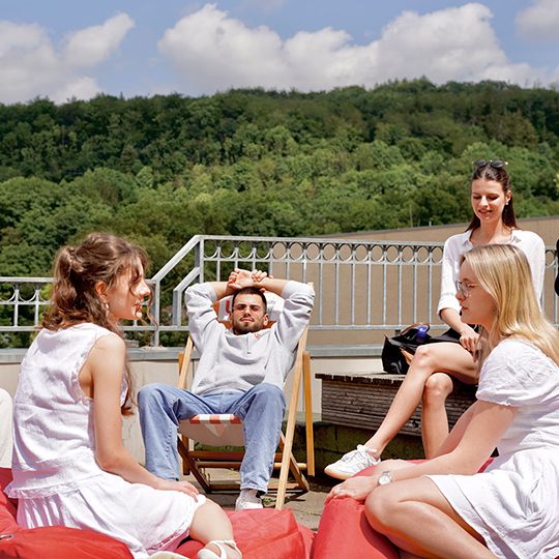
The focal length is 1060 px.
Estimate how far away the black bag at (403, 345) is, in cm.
499.4
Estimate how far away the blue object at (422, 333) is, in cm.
487.9
